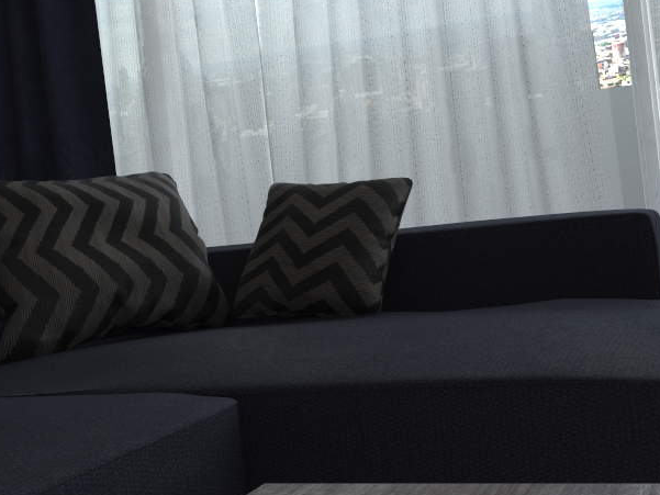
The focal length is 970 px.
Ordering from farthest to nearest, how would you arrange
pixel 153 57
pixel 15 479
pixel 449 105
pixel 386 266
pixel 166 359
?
pixel 153 57
pixel 449 105
pixel 386 266
pixel 166 359
pixel 15 479

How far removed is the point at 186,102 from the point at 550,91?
1271 mm

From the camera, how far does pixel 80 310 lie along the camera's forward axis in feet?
7.57

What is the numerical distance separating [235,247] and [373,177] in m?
0.64

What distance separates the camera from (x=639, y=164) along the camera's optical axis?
113 inches

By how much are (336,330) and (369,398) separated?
387mm

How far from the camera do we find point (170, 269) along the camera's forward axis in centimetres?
245

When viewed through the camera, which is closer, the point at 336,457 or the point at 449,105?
the point at 336,457

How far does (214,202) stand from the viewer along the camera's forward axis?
3416mm

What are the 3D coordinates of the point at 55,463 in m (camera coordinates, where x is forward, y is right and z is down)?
(1.27, -0.34, 0.27)

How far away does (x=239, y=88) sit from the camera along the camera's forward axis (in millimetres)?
3303

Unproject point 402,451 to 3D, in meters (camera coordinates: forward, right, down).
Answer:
(1.54, 0.11, 0.32)

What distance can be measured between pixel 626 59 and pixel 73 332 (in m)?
1.76

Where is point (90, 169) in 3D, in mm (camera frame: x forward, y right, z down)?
(3525, -849, -281)

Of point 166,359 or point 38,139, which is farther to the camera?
point 38,139

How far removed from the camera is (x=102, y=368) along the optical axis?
1.97m

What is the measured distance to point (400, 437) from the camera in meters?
1.54

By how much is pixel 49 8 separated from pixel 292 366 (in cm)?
230

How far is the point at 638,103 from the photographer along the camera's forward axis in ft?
9.30

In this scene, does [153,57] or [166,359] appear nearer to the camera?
[166,359]

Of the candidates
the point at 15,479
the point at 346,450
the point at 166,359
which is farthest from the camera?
the point at 166,359

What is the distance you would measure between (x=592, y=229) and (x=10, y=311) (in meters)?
1.34

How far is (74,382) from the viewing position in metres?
1.93
